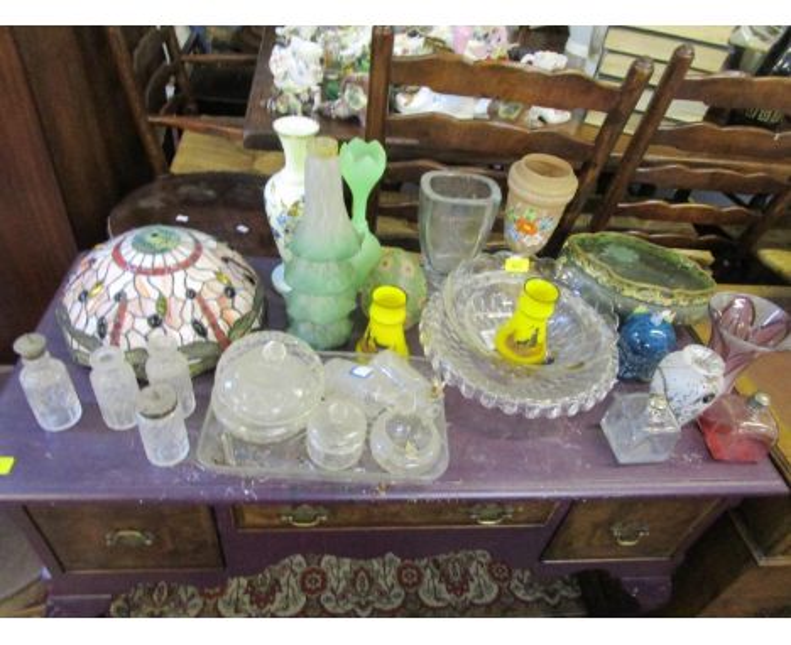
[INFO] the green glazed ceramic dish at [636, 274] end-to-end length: 0.247 m
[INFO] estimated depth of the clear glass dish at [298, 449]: 1.068 m
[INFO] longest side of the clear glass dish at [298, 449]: 0.330 m
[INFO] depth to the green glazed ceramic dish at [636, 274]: 1.282 m
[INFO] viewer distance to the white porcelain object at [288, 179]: 1.169 m
